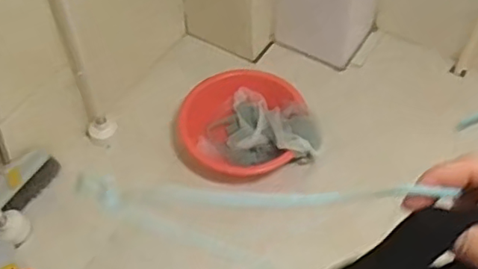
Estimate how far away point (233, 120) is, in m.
1.560
